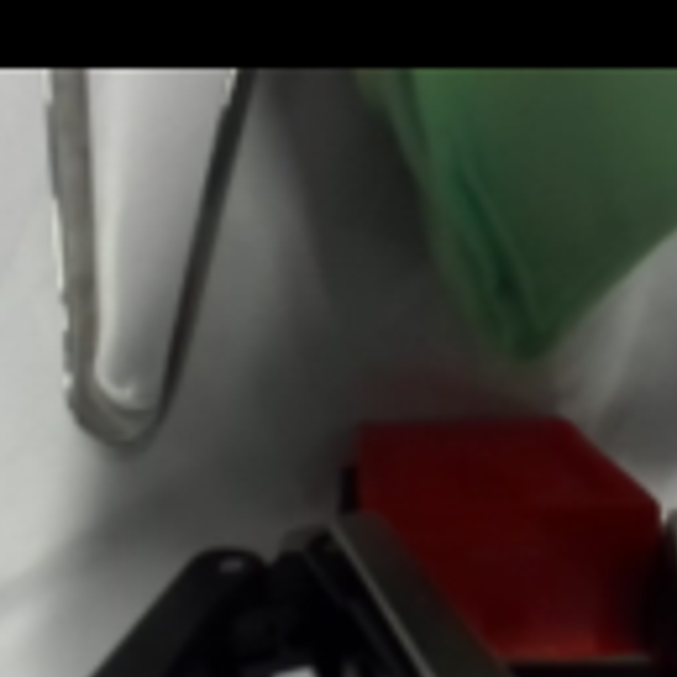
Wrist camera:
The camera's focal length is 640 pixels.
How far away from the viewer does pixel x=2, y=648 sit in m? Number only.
0.167
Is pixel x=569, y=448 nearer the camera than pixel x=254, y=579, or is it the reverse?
pixel x=254, y=579
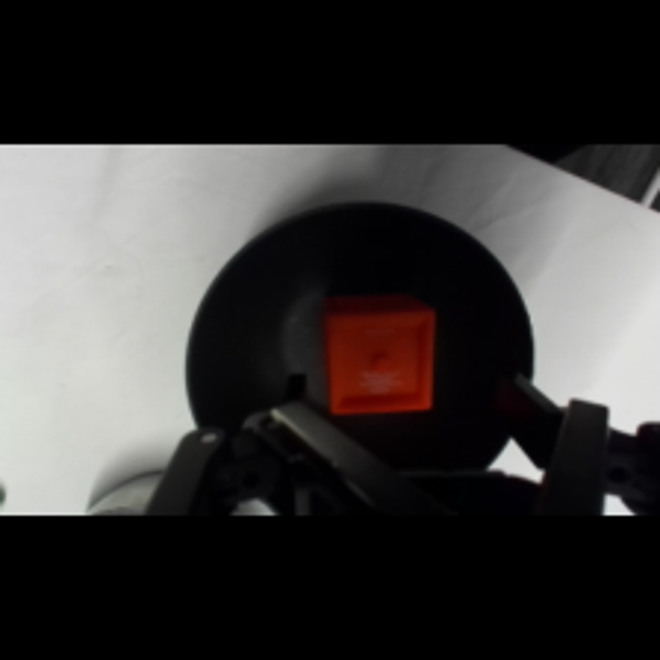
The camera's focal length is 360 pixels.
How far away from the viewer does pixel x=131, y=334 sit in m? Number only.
0.225
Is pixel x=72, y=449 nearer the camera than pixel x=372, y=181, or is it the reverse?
pixel x=372, y=181
